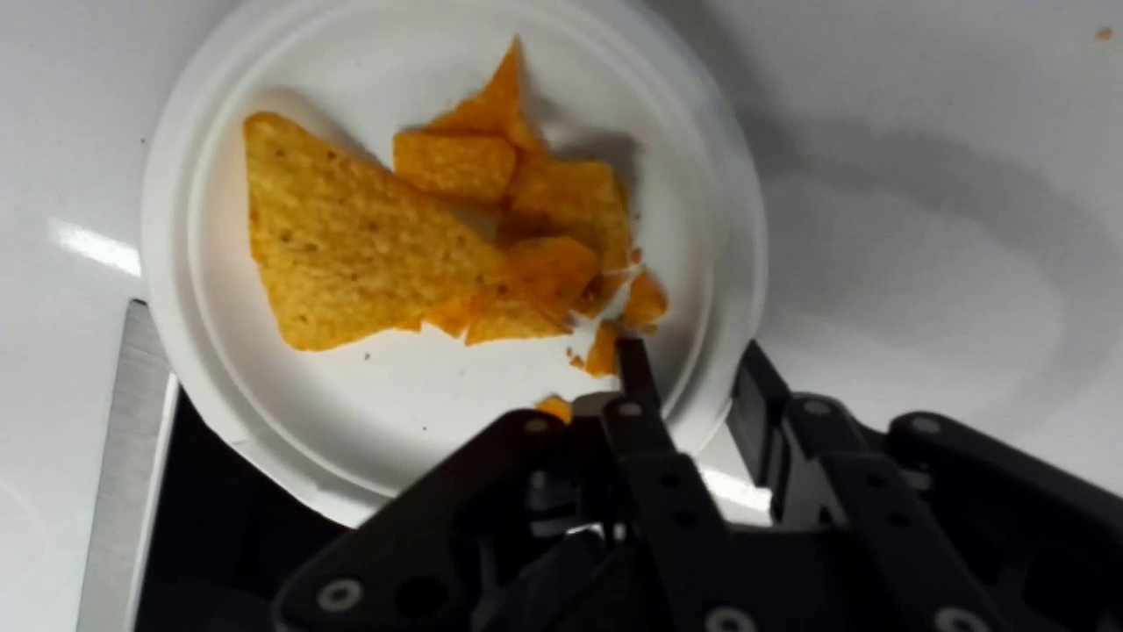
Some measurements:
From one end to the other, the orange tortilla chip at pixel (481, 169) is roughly 3.0 cm.
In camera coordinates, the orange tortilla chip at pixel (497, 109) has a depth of 15.3 cm.
